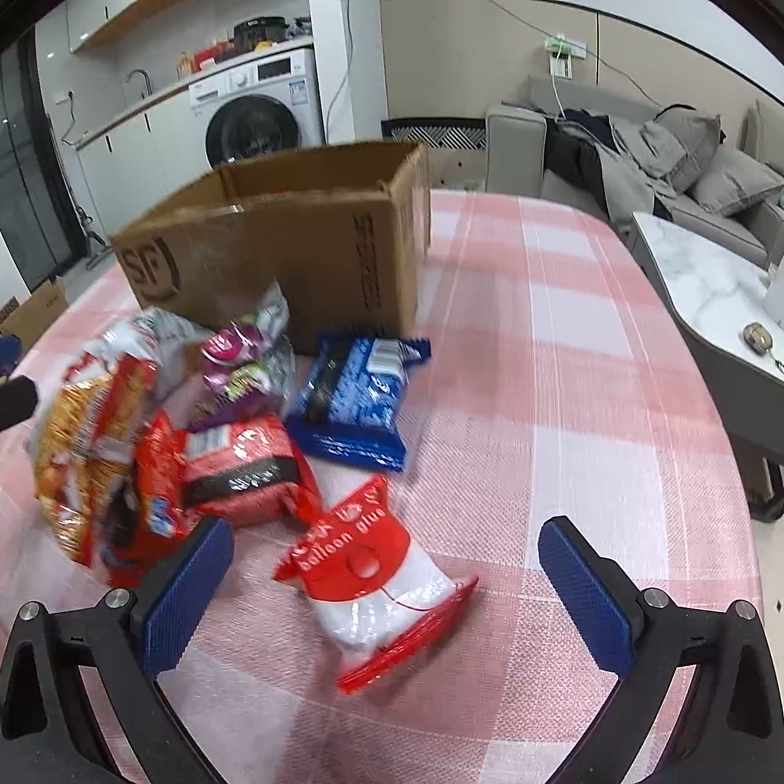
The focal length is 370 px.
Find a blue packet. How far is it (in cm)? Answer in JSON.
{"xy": [344, 412], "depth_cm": 19.2}
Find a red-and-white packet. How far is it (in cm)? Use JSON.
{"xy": [380, 597], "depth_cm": 13.1}
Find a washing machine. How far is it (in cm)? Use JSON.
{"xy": [256, 115], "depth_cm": 124.8}
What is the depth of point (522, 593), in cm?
14.8
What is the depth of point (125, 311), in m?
0.342
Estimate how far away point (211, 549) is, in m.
0.093
